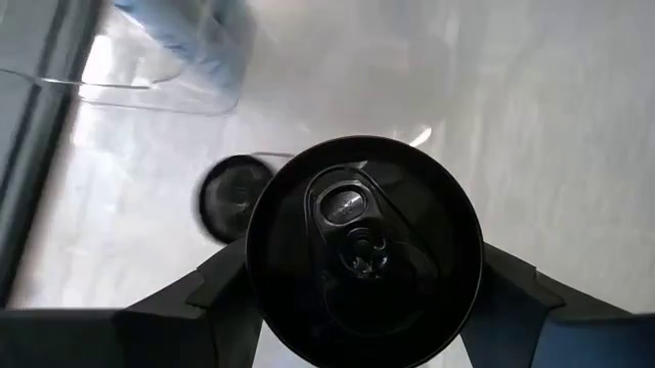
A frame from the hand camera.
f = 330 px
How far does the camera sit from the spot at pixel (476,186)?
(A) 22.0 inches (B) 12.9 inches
B
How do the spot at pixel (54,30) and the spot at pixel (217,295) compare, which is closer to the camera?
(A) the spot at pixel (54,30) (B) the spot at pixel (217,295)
B
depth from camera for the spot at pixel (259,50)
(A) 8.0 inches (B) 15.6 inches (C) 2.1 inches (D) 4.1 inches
B
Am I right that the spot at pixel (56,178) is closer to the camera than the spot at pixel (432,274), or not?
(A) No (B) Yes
A
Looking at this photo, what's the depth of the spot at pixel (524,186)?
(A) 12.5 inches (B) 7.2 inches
A
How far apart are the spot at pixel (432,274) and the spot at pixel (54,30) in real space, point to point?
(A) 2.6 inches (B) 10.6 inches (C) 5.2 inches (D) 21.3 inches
D
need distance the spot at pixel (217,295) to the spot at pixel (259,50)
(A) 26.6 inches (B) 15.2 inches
B
